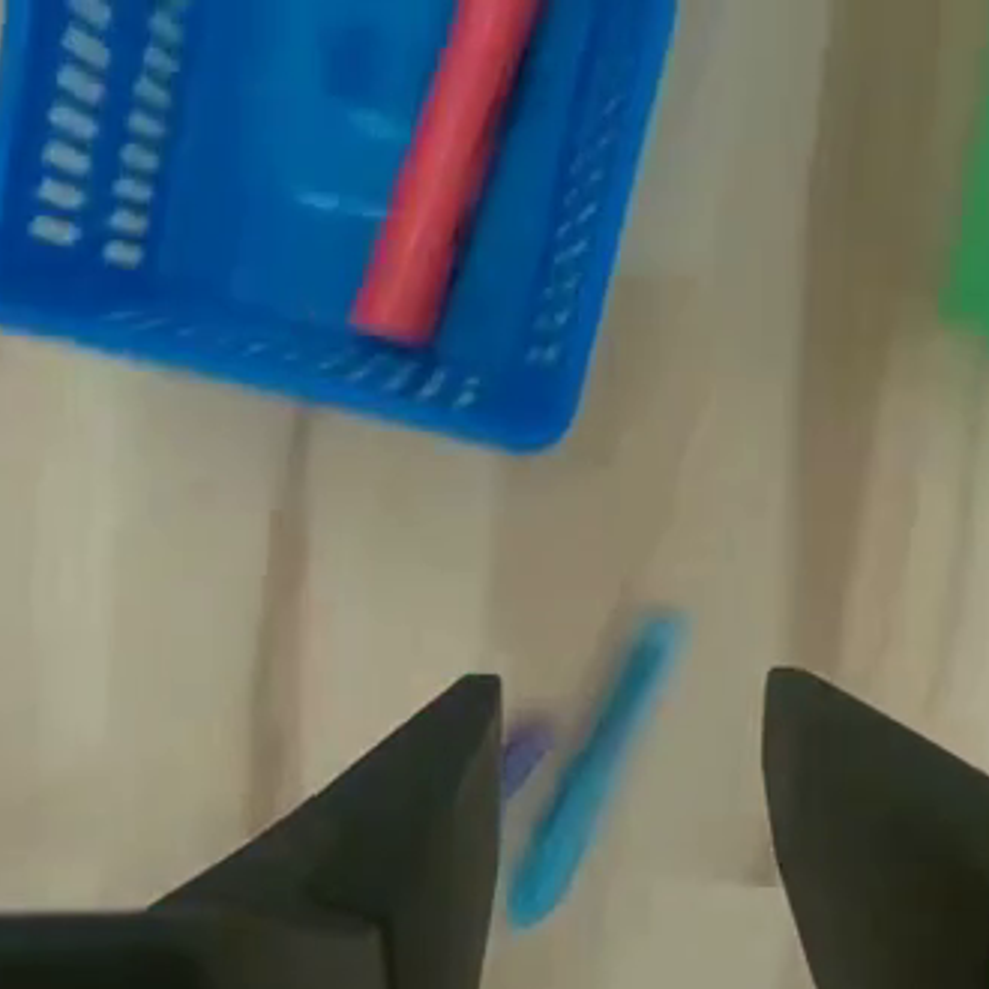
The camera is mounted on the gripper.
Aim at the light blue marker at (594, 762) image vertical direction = down
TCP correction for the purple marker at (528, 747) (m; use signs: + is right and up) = (-0.01, -0.08)
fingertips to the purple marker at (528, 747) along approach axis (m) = 0.12
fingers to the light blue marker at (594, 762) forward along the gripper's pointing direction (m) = 0.12
